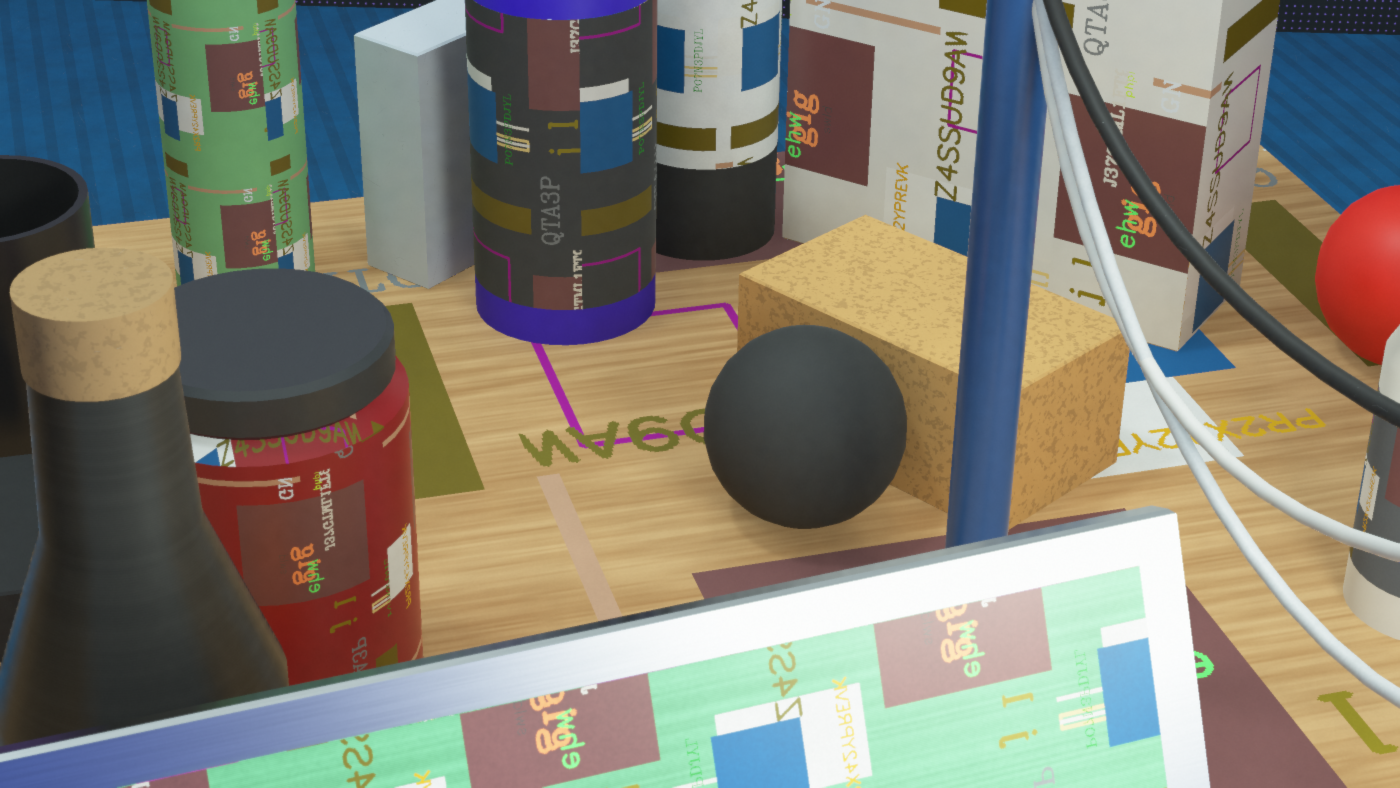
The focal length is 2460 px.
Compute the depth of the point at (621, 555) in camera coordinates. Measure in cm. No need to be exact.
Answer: 80 cm from the camera.
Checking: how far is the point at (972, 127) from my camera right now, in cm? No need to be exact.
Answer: Around 93 cm.
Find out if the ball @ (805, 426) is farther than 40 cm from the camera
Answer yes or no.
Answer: Yes.
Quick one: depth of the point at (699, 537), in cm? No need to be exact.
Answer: It's 81 cm away.
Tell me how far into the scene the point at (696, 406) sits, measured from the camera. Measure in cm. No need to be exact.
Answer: Looks like 88 cm.
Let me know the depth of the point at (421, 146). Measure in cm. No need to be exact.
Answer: Maybe 92 cm.
